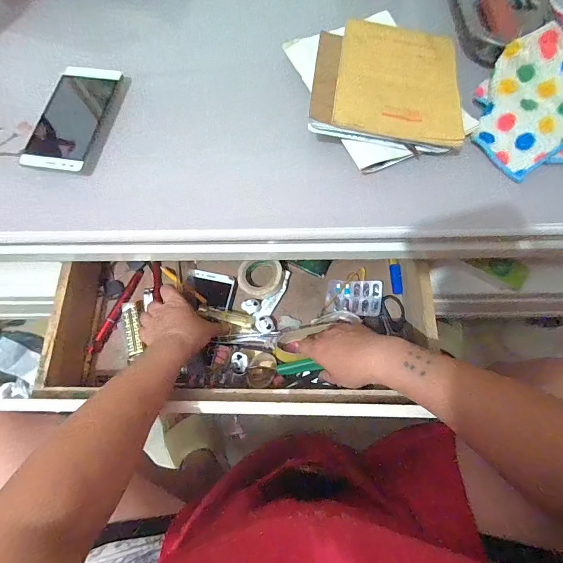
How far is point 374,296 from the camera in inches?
19.31

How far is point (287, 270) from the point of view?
0.521 meters

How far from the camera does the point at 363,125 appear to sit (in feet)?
1.083

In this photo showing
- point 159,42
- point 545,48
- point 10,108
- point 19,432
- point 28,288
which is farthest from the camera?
point 28,288

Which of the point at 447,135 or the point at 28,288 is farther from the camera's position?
the point at 28,288

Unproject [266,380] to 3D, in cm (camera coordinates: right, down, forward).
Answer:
(-2.0, 13.3, 45.6)

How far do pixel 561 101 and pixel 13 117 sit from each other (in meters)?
0.653

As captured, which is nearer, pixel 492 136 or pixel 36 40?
pixel 492 136

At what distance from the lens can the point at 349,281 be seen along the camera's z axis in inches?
20.16

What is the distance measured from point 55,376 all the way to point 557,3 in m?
0.745

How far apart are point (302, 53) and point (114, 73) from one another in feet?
0.718

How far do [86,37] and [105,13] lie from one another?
0.146 ft

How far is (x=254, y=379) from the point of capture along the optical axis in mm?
456

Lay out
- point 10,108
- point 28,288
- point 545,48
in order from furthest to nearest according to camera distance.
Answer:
point 28,288 > point 10,108 > point 545,48

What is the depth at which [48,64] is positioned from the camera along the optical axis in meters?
0.481

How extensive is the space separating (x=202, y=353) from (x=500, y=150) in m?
0.421

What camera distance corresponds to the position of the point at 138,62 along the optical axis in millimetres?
539

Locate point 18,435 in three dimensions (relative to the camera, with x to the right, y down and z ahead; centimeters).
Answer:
(-29.5, 17.3, 38.1)

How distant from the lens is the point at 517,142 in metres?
0.336

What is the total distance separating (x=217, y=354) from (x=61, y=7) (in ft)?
1.729

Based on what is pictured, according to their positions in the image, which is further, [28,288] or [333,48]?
[28,288]

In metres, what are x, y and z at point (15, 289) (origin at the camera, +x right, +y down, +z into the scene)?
(-0.572, 0.018, 0.730)

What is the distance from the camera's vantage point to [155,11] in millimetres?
514
